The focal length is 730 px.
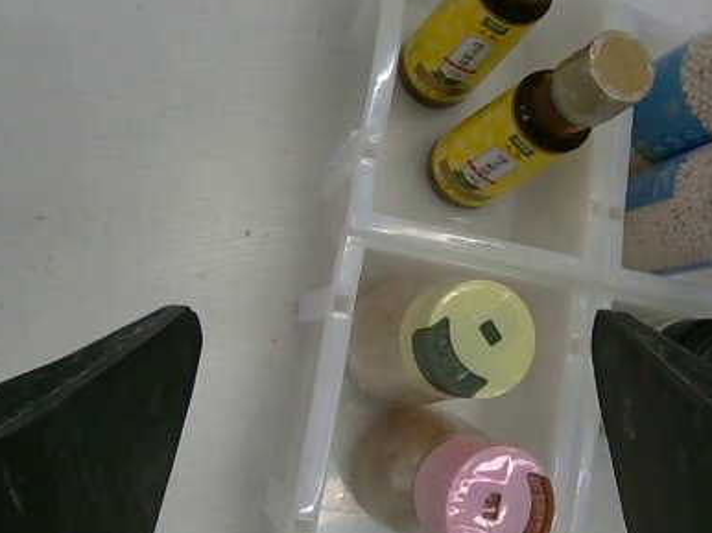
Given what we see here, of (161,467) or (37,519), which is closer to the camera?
(37,519)

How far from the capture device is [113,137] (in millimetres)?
358

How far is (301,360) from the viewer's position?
0.371 m

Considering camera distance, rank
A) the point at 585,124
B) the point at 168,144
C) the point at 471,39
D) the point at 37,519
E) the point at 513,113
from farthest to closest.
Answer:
the point at 168,144 > the point at 471,39 > the point at 513,113 > the point at 585,124 > the point at 37,519

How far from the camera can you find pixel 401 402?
35.7cm

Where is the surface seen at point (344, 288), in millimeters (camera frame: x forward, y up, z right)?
(301, -9, -4)

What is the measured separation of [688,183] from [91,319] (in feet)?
0.929

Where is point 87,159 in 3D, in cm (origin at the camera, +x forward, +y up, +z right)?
(35.4, 5.1, -12.7)

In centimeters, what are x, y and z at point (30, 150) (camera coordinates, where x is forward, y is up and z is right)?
(34.9, 5.5, -15.1)

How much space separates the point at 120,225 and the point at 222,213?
4.8 centimetres

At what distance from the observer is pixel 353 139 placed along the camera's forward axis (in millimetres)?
310

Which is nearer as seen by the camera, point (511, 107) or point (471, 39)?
point (511, 107)

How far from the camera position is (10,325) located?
1.115ft

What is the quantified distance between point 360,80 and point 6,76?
6.76 inches

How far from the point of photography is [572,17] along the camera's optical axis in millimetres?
369

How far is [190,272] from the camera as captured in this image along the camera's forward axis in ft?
1.187

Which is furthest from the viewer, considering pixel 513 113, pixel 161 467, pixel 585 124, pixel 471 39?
pixel 471 39

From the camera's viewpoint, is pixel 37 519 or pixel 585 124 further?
pixel 585 124

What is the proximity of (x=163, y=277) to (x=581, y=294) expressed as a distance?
0.652 ft

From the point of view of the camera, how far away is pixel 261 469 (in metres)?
0.362

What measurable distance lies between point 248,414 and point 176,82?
0.169 meters

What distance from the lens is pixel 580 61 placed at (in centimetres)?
25.4

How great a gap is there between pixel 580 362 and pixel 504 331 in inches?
2.50
